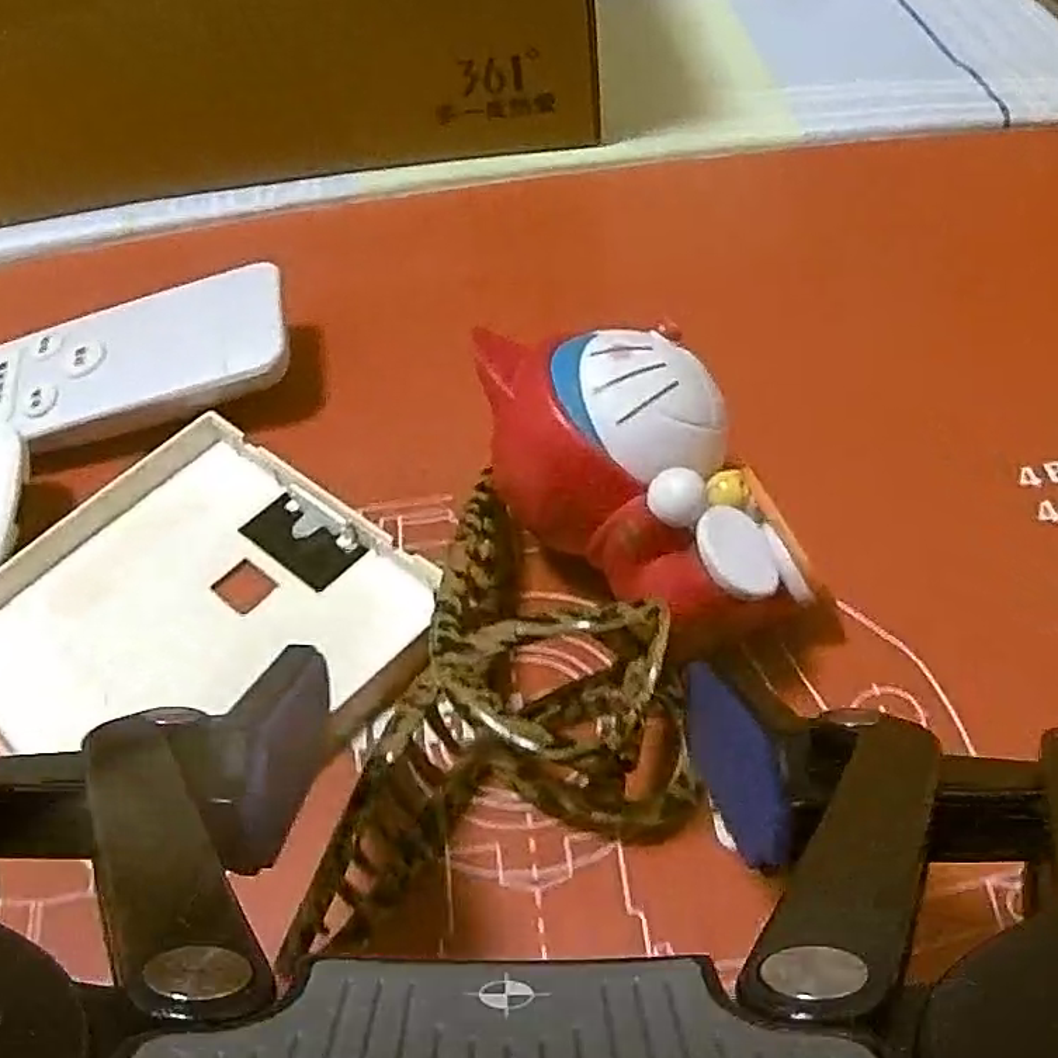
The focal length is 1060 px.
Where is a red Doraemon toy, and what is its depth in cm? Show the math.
Location: (613, 469)
Endpoints: (524, 528), (725, 428)
Size in the image = √((725 - 524)² + (528 - 428)²) = 225 px
Physical size ≈ 4.2 cm
Distance = focal length × physical size / size in the image = 1060 × 4.2 / 225 = 19.8 cm
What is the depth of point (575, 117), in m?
0.320
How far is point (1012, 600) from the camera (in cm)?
19.3
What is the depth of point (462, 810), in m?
0.175
